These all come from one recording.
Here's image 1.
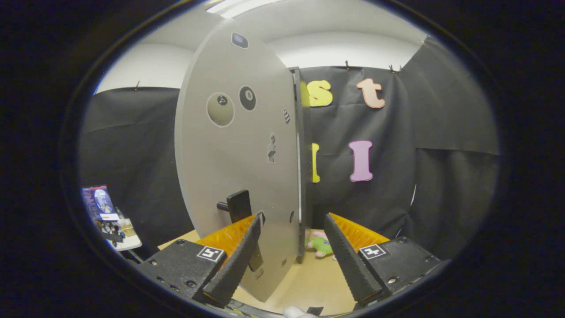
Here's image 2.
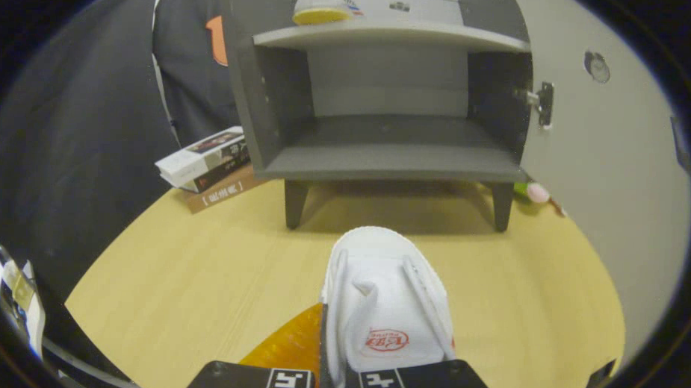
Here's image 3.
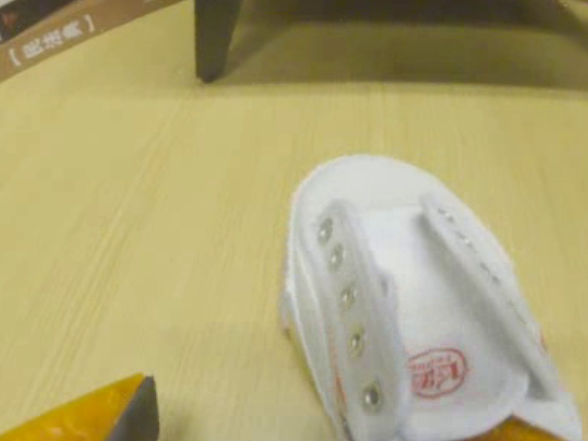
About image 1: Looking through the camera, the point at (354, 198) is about 37 in away.
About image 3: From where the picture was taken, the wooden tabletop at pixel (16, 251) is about 5 in away.
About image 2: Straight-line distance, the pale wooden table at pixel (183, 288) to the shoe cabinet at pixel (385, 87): 11 in.
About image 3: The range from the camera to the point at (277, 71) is 7 in.
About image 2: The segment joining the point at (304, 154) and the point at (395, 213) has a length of 4 in.
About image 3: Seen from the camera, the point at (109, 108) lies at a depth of 7 in.
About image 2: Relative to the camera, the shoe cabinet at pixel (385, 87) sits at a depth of 9 in.
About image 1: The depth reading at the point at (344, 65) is 32 in.
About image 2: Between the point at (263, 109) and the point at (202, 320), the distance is 7 in.
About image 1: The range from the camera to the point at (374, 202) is 35 in.
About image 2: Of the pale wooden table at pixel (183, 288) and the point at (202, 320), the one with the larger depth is the pale wooden table at pixel (183, 288).
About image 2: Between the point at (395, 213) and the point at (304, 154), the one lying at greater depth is the point at (395, 213).
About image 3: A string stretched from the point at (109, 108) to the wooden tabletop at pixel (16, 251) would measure 3 in.
